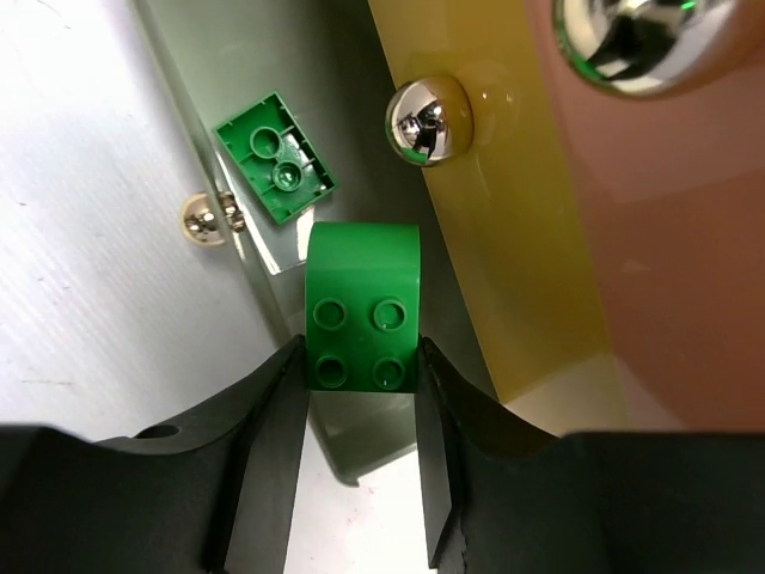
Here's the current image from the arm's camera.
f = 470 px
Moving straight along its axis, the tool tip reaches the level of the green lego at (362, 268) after 0.6 centimetres.
